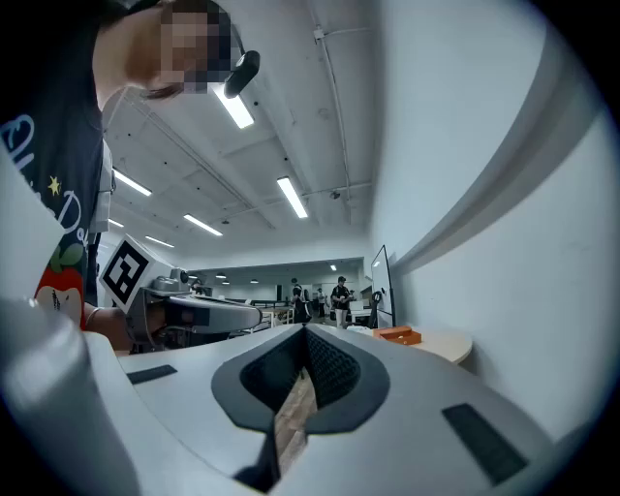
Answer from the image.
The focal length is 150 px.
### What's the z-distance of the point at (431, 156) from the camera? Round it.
The point at (431, 156) sits about 0.7 m away.

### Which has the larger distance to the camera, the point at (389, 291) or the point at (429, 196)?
My answer is the point at (389, 291).

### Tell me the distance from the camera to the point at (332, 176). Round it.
Somewhere near 2.6 m.

